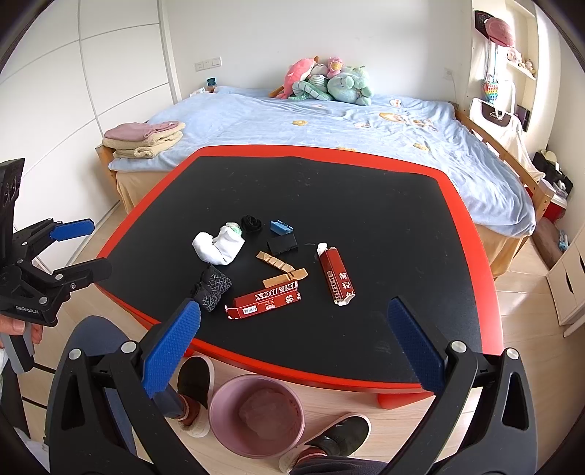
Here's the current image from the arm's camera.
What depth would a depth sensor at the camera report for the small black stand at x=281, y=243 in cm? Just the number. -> 32.5
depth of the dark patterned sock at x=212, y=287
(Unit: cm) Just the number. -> 26.4
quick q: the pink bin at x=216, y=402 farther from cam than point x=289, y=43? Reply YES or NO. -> NO
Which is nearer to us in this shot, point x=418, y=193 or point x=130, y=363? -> point x=130, y=363
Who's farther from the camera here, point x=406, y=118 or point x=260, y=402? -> point x=406, y=118
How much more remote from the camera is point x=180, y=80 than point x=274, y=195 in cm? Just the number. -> 107.0
